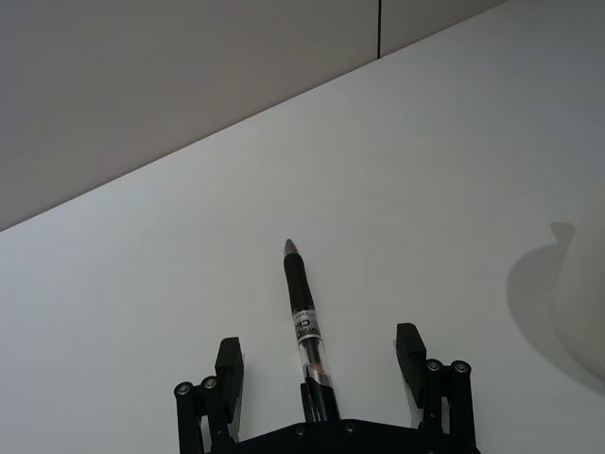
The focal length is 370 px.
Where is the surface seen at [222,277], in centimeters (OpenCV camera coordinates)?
(-4.9, 3.4, 22.4)

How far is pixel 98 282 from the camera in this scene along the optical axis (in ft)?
0.724

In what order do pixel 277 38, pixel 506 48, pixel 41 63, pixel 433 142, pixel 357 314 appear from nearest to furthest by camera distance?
pixel 357 314 < pixel 41 63 < pixel 433 142 < pixel 277 38 < pixel 506 48

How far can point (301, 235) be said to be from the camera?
0.245 m

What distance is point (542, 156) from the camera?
0.970ft

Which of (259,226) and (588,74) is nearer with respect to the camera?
(259,226)

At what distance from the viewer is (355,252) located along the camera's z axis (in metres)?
0.235

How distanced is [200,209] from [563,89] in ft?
1.205

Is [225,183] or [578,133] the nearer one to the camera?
[225,183]

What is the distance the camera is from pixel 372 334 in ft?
0.654

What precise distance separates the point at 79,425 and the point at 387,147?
0.878ft

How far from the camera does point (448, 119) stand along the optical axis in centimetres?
32.8

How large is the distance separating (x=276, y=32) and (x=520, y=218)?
25.8 centimetres

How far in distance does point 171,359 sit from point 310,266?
9.3 centimetres

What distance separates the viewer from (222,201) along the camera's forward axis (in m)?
0.265

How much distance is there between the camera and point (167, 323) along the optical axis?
20.4cm

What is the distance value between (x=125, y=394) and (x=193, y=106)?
0.230 meters

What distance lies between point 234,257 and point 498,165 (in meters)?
0.212

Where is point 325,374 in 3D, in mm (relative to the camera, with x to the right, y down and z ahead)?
(10, 73, 176)

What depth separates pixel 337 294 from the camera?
21.7 cm

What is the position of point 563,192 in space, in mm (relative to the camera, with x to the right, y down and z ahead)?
(189, -21, 268)

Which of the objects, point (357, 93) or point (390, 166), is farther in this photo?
point (357, 93)

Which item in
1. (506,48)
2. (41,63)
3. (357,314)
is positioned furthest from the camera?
(506,48)
